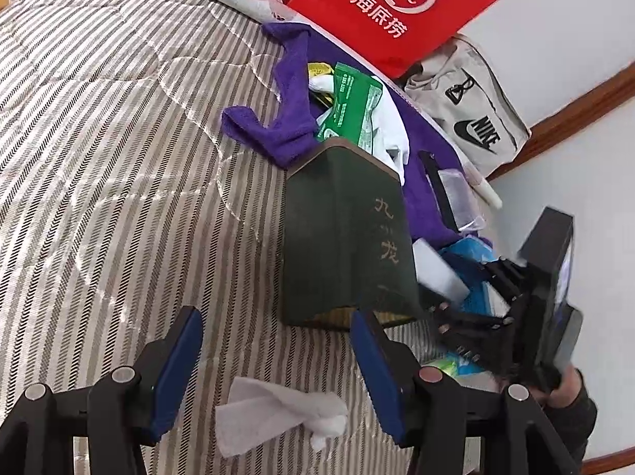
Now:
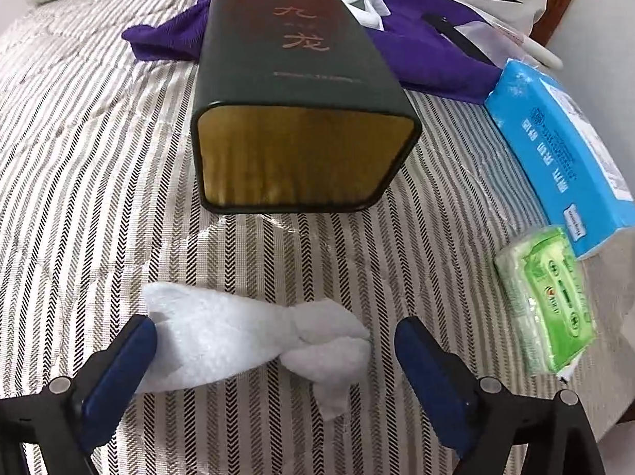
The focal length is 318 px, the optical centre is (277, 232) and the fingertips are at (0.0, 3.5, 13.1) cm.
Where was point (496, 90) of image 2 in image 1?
[448, 249]
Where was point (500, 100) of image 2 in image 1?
[446, 256]
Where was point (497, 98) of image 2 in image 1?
[445, 254]
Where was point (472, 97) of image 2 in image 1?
[430, 247]
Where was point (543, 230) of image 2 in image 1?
[446, 360]
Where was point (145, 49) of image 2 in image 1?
[240, 132]
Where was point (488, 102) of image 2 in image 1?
[438, 253]
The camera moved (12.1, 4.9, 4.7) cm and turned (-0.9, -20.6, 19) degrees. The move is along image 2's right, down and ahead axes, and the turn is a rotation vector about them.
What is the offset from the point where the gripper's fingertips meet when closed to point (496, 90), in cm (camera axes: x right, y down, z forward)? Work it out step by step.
In image 1: (448, 249)
Lens distortion: too large to triangulate
Depth by eye ≈ 19.7 cm
Right of the camera ≈ 18.3 cm
Down from the camera ≈ -11.9 cm
Offset = (right, down, depth) − fingertips = (18.3, -11.9, 19.7) − (0.0, 3.5, 13.1) = (18.3, -15.4, 6.6) cm
If I closed now, would that point be between the fingertips? no
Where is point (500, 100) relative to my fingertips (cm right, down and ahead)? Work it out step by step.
In image 1: (446, 256)
Lens distortion: too large to triangulate
Depth by eye ≈ 19.7 cm
Right of the camera ≈ 18.5 cm
Down from the camera ≈ -11.0 cm
Offset = (right, down, depth) − fingertips = (18.5, -11.0, 19.7) − (0.0, 3.5, 13.1) = (18.5, -14.5, 6.6) cm
If I closed now, would that point be between the fingertips? no
